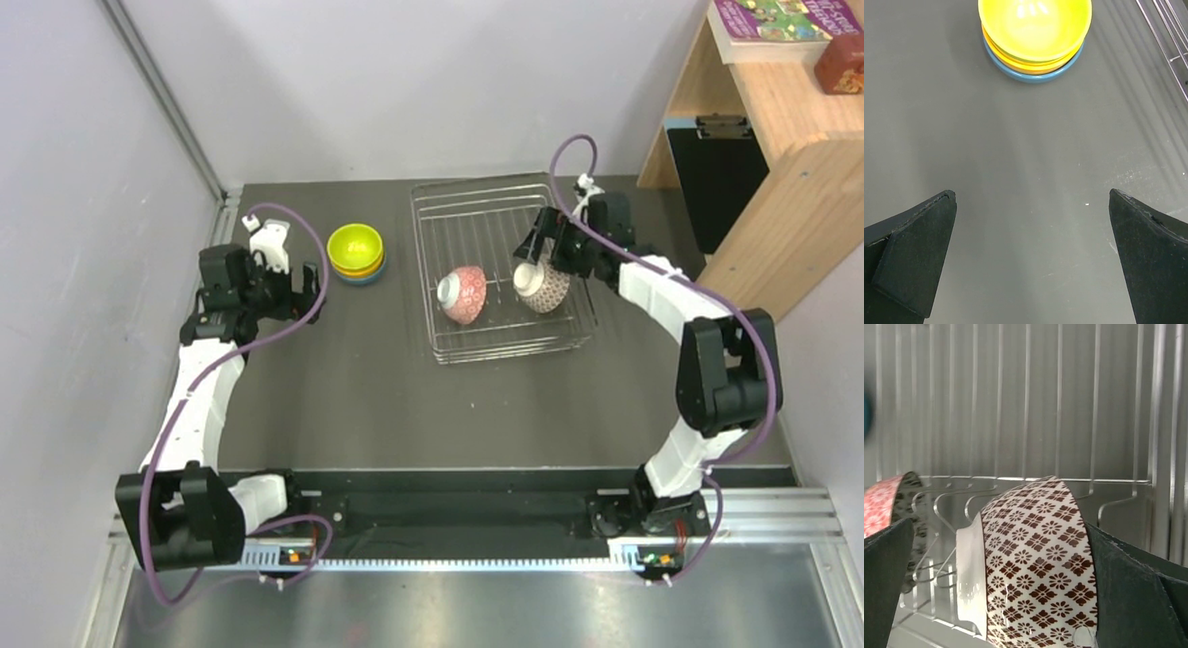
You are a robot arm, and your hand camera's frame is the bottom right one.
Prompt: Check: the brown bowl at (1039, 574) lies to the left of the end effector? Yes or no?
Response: no

